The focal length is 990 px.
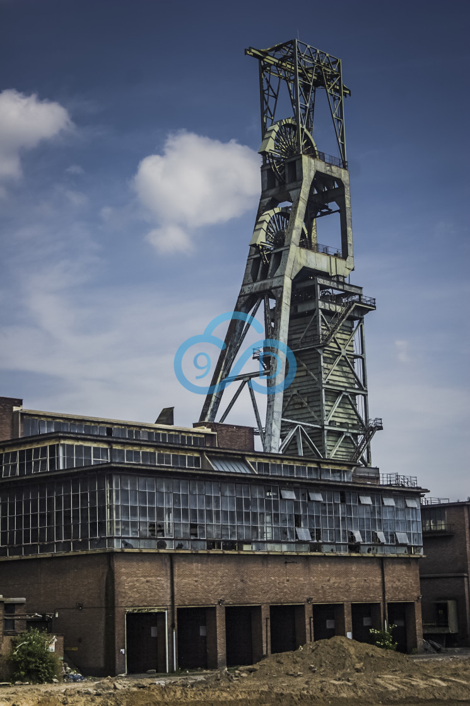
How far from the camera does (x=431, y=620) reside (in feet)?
217

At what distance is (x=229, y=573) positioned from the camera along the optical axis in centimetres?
4994

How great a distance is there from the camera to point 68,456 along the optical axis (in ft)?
166

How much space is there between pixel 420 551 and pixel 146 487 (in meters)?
21.1

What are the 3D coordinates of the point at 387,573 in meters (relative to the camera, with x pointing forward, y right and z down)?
(58.34, 8.95, 13.01)

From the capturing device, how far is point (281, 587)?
52.4m

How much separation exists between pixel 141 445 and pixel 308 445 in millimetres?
21604

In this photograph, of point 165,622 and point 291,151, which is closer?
point 165,622

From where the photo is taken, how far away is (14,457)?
2071 inches

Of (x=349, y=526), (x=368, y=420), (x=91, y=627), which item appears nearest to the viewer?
(x=91, y=627)

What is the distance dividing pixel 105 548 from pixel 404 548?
21947 mm

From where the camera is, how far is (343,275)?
76.1 meters

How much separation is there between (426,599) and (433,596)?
570 millimetres

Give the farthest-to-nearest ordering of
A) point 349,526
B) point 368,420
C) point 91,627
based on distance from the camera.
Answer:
1. point 368,420
2. point 349,526
3. point 91,627

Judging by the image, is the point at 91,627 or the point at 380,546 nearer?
the point at 91,627

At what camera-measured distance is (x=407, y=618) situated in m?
59.7

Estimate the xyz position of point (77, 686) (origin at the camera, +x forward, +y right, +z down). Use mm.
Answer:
(40344, -6391, 13564)

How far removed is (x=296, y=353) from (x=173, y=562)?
29631mm

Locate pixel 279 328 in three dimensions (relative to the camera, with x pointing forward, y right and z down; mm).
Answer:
(69500, 3095, -1746)

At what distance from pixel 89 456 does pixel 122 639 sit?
10.5m

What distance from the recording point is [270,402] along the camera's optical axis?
67.3 m

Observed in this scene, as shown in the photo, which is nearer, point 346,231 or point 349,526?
point 349,526

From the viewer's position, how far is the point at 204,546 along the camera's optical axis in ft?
163
